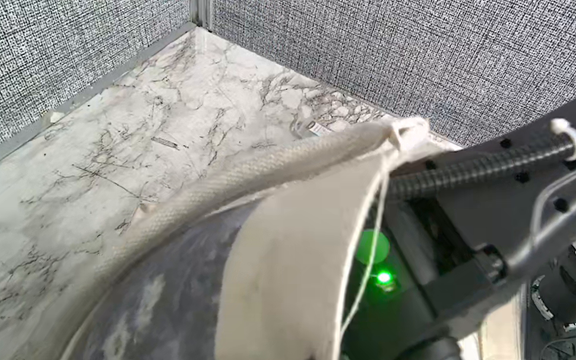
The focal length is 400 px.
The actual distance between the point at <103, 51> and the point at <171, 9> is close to 16.5 centimetres.
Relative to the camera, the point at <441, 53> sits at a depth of 66.4 centimetres.
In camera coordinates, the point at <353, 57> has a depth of 74.0 centimetres.
